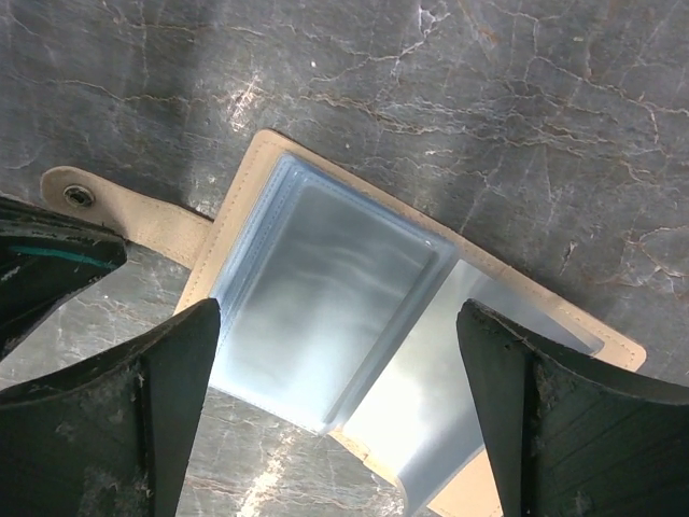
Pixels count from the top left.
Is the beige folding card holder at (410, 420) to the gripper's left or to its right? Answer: right
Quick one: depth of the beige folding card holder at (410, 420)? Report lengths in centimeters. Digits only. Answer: 18.2
